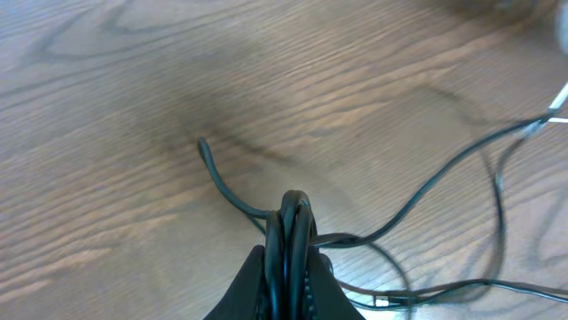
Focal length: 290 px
- the surface at (x=457, y=44) depth from viewpoint (mm): 362
- distance from the surface at (x=490, y=279) to the surface at (x=157, y=66) (mm): 437
- lens-to-surface at (x=233, y=92) distance (mm): 337
- the surface at (x=410, y=261) camera distance (mm): 298
- dist the surface at (x=233, y=92) to the surface at (x=458, y=95) (mm): 268
- the surface at (x=157, y=66) z-depth (mm): 342
